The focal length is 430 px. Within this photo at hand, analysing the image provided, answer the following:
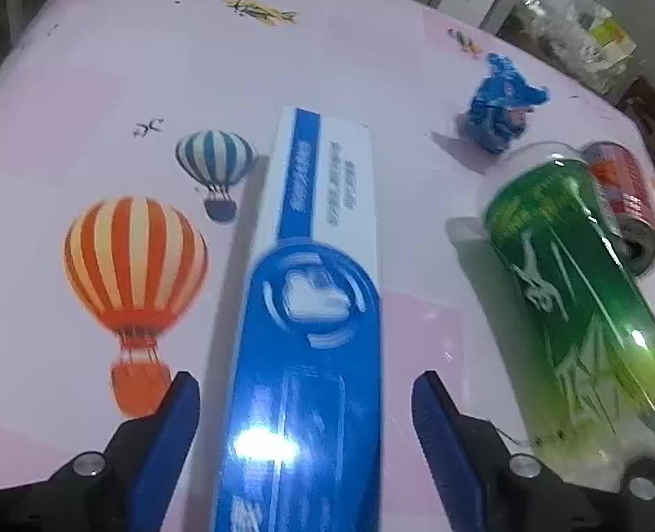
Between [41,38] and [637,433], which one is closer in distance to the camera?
[637,433]

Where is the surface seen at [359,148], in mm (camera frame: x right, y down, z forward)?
(14, -51, 181)

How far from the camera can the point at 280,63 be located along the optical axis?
267 mm

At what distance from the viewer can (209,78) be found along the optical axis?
0.236 metres

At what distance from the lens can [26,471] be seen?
10.1cm

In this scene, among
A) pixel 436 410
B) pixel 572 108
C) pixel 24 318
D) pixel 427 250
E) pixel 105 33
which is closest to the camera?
pixel 436 410

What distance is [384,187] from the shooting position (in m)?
0.226

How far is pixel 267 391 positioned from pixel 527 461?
0.224 feet

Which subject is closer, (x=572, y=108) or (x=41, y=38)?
(x=41, y=38)

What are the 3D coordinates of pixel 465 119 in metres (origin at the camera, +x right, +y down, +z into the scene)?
(0.106, -0.111, 0.303)

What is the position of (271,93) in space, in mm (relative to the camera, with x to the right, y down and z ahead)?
(-32, -104, 244)

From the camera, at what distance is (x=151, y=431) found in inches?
3.20

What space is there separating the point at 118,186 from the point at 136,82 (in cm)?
8.6

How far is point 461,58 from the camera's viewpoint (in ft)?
1.223

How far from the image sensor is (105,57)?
8.78 inches

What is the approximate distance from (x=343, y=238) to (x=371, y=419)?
0.063 m

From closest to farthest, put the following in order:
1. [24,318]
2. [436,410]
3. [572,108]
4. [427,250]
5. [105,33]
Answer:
[436,410]
[24,318]
[427,250]
[105,33]
[572,108]

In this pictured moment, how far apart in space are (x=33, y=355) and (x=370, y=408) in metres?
0.115

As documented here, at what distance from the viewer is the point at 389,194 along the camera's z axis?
224 mm

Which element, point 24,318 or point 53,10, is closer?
point 24,318

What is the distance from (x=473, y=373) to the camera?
17.8 centimetres

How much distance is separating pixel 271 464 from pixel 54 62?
0.264 meters

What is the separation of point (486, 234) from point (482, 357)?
0.261ft
